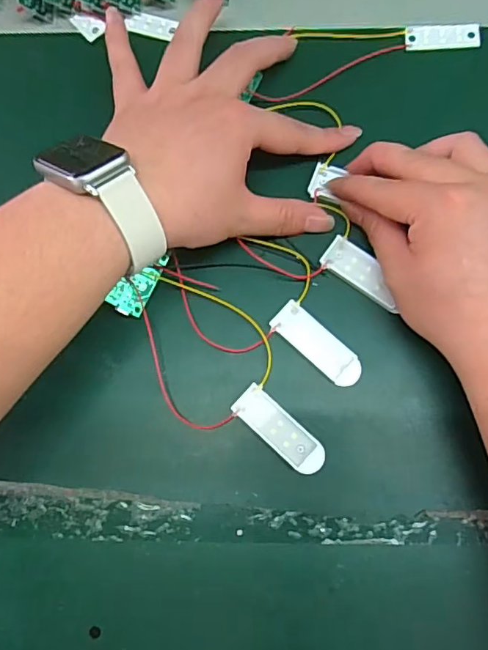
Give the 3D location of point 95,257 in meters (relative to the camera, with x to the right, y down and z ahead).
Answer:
(-0.066, -0.030, 0.234)

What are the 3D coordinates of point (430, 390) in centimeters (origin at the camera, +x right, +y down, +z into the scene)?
(10.5, 3.7, 29.5)

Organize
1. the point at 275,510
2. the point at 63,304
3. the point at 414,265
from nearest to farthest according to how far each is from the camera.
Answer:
the point at 63,304 < the point at 414,265 < the point at 275,510

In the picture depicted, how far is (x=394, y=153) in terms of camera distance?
28.9cm

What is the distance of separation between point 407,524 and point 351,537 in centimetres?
3.1

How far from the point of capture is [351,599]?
27.8cm

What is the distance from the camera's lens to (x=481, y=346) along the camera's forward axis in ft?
0.81

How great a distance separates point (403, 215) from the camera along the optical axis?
26.5cm

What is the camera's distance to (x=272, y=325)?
303mm

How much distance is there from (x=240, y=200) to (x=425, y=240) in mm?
98

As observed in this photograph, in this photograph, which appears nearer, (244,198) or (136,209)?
(136,209)

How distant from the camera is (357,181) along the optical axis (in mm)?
295

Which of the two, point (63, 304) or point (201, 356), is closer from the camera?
point (63, 304)

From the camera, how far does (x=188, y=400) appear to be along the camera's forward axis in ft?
0.98

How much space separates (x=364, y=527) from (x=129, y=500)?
131 mm

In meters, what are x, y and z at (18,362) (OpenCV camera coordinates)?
(-0.098, 0.016, 0.227)

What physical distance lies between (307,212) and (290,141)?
0.134ft

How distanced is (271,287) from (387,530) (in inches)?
5.89

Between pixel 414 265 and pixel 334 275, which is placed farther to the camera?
pixel 334 275

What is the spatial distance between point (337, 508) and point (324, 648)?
0.237ft

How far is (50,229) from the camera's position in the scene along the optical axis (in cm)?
22.8

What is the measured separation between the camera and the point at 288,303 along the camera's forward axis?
305mm

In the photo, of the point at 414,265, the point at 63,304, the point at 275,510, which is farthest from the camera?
the point at 275,510
